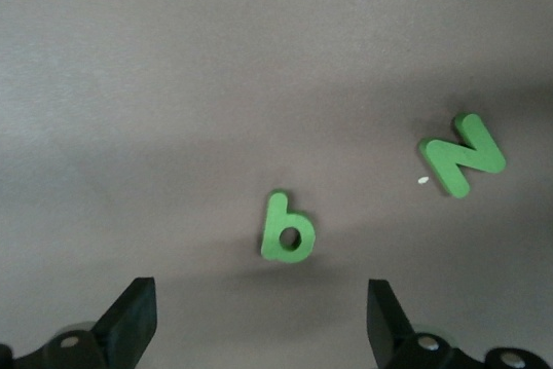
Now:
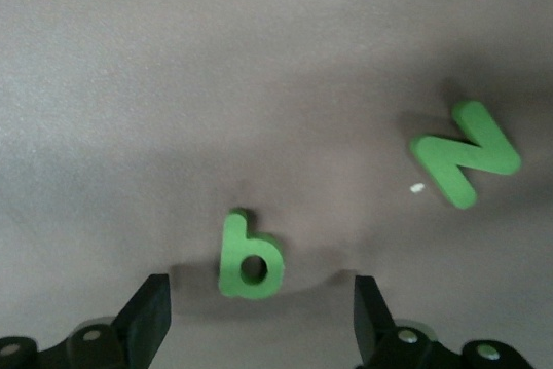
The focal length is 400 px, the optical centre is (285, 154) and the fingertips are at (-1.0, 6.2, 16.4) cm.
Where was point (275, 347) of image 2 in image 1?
[303, 303]
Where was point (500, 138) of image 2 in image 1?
[491, 144]
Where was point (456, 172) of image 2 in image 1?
[455, 169]
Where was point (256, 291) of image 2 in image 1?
[291, 256]
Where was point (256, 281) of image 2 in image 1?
[291, 247]
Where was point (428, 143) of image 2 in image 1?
[434, 145]
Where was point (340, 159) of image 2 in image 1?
[363, 154]
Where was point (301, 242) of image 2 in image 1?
[329, 218]
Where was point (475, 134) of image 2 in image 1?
[472, 139]
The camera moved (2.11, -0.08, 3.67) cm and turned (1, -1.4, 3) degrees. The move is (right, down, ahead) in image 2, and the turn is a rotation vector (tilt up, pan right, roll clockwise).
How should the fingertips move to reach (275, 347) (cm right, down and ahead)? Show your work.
Same point in image 1: (303, 303)
Lens distortion: small
Corrected for the turn = (303, 303) rotated by (-1, 1.4, -3) degrees = (321, 310)
Parallax in x = 321 − 275 = 46 px
Pixels from centre = 321 − 285 = 36 px
Depth = (focal length × move right − pixels from centre × move ahead) ÷ parallax = (400 × 2.11 − 36 × 3.67) ÷ 46 = (844 − 132.12) ÷ 46 = 711.88 ÷ 46 = 15.5 cm
Right of the camera = (x − centre x) × depth ÷ focal length = (275 − 285) × 15.5 ÷ 400 = -0.4 cm
Down from the camera = (y − centre y) × depth ÷ focal length = (347 − 154) × 15.5 ÷ 400 = 7.5 cm
From the fingertips = (right, down, depth) − fingertips = (-0.4, 7.5, 15.5) − (-1.0, 6.2, 16.4) = (0.6, 1.3, -0.9) cm
If I closed now, would that point be between the fingertips? maybe
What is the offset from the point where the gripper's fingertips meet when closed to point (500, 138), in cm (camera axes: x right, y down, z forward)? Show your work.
Same point in image 1: (491, 144)
Lens distortion: small
Corrected for the turn = (491, 144) rotated by (-1, 1.4, -3) degrees = (503, 140)
Parallax in x = 503 − 500 = 3 px, too small to triangulate
Depth ≈ 14.5 cm
Right of the camera = (x − centre x) × depth ÷ focal length = (500 − 285) × 14.5 ÷ 400 = 7.8 cm
Down from the camera = (y − centre y) × depth ÷ focal length = (138 − 154) × 14.5 ÷ 400 = -0.6 cm
From the fingertips = (right, down, depth) − fingertips = (7.8, -0.6, 14.5) − (-1.0, 6.2, 16.4) = (8.8, -6.8, -1.9) cm
If I closed now, would that point be between the fingertips? no
